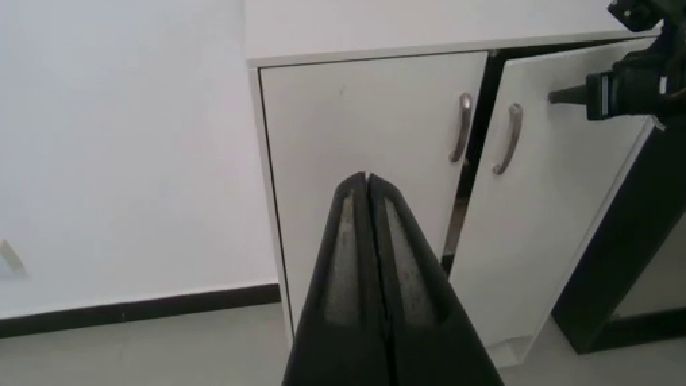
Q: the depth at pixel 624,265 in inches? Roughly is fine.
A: 35 in.
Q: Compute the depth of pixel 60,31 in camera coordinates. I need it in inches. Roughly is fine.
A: 26 in.
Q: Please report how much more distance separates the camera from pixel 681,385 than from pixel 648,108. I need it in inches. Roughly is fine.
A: 24 in.
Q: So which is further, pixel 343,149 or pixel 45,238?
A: Pixel 45,238.
